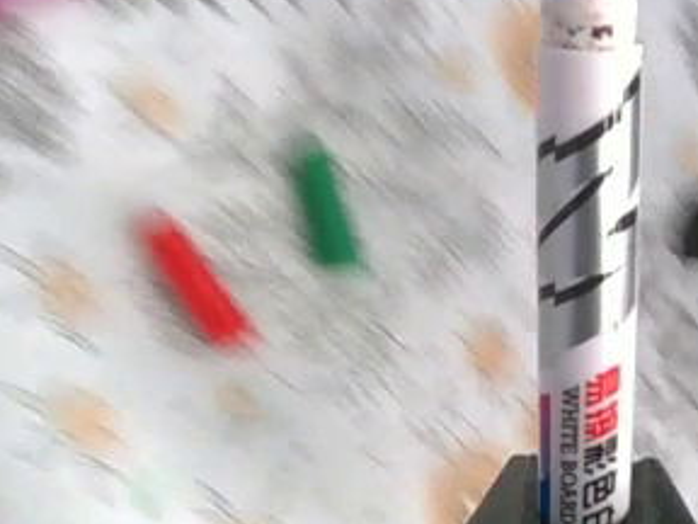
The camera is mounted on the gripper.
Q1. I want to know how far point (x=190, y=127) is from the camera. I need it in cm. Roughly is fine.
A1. Around 33 cm.

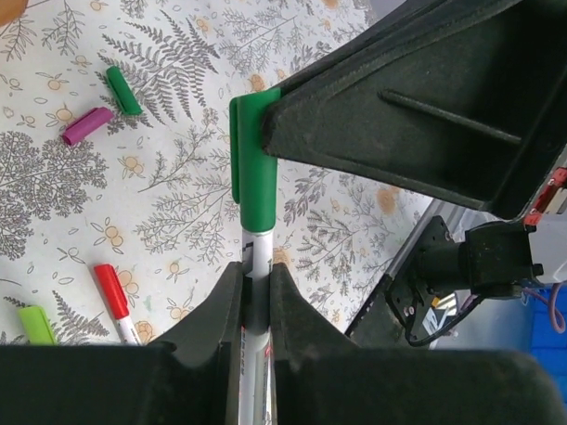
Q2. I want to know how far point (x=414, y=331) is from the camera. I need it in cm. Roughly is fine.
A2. Around 52 cm.

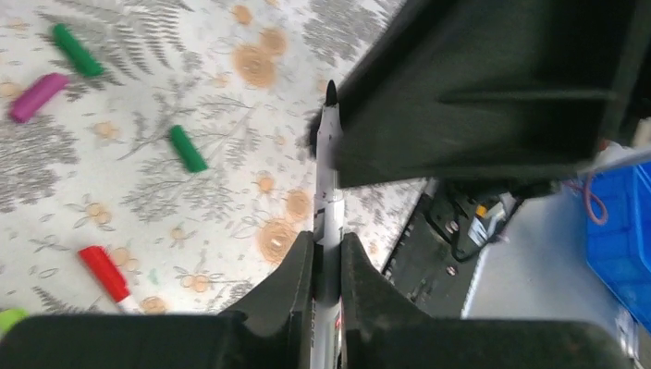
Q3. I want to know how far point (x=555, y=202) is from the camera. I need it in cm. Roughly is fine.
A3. Around 69 cm.

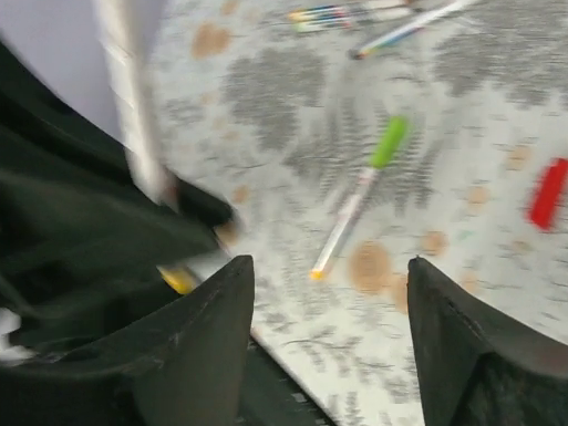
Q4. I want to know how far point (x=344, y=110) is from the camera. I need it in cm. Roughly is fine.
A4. Around 39 cm.

